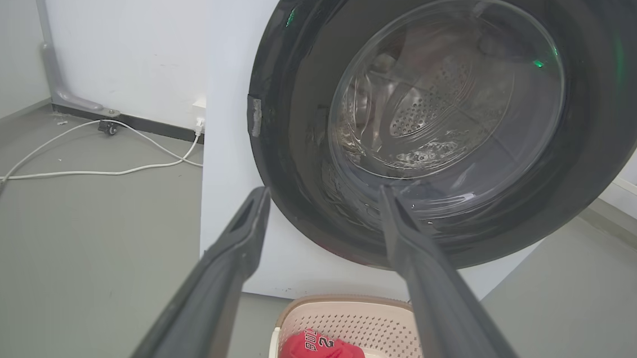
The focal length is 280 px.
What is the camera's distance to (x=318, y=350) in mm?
513

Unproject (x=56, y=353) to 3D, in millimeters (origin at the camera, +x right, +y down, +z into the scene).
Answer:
(-455, 304, 468)

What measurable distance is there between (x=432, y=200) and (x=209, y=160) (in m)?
0.357

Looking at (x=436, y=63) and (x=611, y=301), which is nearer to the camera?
(x=436, y=63)

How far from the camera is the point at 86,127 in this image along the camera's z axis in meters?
1.016

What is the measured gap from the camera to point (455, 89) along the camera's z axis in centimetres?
37.9

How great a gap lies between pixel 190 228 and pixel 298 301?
427mm

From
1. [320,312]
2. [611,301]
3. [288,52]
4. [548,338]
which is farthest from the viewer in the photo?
[611,301]

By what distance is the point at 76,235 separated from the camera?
66.3 centimetres

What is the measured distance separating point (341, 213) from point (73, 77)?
3.669 ft

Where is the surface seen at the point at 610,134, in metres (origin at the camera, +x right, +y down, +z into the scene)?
(0.374, -0.057, 0.320)

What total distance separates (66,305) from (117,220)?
239 millimetres

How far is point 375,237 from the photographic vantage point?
440mm

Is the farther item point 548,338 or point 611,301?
point 611,301

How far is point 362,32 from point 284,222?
0.312 m

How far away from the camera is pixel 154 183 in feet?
2.858

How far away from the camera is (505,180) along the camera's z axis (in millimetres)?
405

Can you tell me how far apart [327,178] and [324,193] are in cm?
2.3

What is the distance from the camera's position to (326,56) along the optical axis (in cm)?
31.0

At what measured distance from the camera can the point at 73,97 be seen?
986 mm

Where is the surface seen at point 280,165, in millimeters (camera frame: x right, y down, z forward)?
(-51, -18, 374)

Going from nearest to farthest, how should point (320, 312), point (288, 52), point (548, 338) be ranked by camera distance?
point (288, 52) → point (320, 312) → point (548, 338)

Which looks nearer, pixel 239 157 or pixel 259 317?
pixel 239 157
